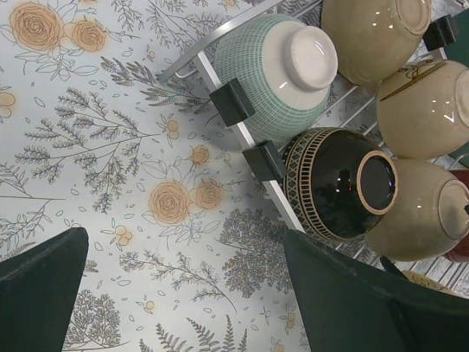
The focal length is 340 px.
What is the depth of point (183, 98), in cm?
32.2
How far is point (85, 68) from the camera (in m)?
0.29
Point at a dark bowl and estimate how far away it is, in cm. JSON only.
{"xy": [339, 183], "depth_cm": 27.0}
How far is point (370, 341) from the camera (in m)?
0.08
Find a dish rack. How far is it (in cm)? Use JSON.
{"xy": [196, 60], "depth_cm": 25.6}
